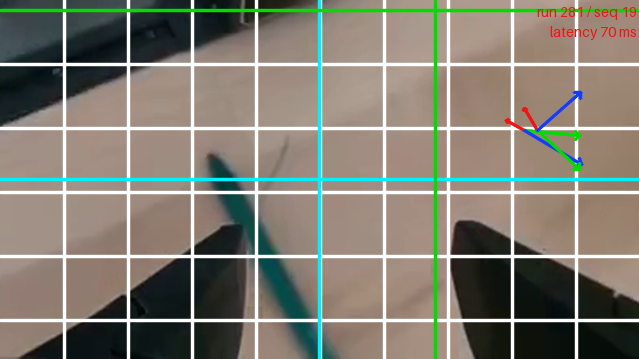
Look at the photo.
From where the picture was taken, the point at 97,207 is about 17.5 centimetres away.
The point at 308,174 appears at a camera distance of 19.2 centimetres.
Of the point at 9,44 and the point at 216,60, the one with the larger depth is the point at 9,44.
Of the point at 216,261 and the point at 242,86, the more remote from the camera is the point at 242,86.
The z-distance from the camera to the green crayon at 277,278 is 18.3 centimetres.
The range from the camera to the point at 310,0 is 20.3 centimetres.
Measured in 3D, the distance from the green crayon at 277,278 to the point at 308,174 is 3.6 centimetres.
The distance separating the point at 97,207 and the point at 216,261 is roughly 10.4 centimetres.
